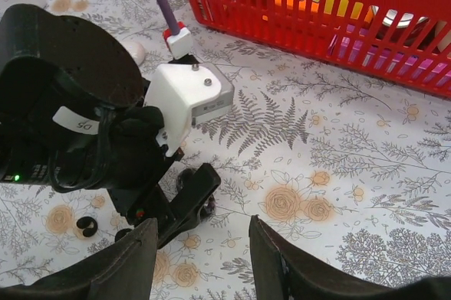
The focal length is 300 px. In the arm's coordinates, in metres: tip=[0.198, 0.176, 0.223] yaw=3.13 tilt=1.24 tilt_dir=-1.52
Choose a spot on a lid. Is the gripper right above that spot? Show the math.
Lid: pixel (407, 17)
Spot straight below the gripper: (237, 269)
Offset right in the image ≈ 0.186 m
Offset up in the image ≈ 0.232 m
Image right, in the arm's axes = (cos(yaw), sin(yaw)) = (cos(3.13), sin(3.13)) = (-1.000, 0.012)
Image up, in the arm's axes = (-sin(yaw), cos(yaw)) = (-0.012, -1.000)
Move = offset right × image right + offset up × image up = 0.186 × (-1.000, 0.012) + 0.232 × (-0.012, -1.000) = (-0.189, -0.230) m
Goal = tip + move = (0.198, 0.176) + (-0.189, -0.230) = (0.009, -0.054) m
Length of the move = √((-0.189)² + (-0.230)²) = 0.298 m
Lined up (within 0.02 m)? 0.298 ≥ 0.02, so no
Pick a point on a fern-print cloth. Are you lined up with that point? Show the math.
Fern-print cloth: pixel (332, 152)
Spot straight below the gripper: (237, 269)
Offset right in the image ≈ 0.121 m
Offset up in the image ≈ 0.137 m
Image right, in the arm's axes = (cos(yaw), sin(yaw)) = (cos(3.13), sin(3.13)) = (-1.000, 0.012)
Image up, in the arm's axes = (-sin(yaw), cos(yaw)) = (-0.012, -1.000)
Move = offset right × image right + offset up × image up = 0.121 × (-1.000, 0.012) + 0.137 × (-0.012, -1.000) = (-0.123, -0.136) m
Goal = tip + move = (0.198, 0.176) + (-0.123, -0.136) = (0.075, 0.040) m
Length of the move = √((-0.123)² + (-0.136)²) = 0.183 m
Lined up (within 0.02 m)? 0.183 ≥ 0.02, so no
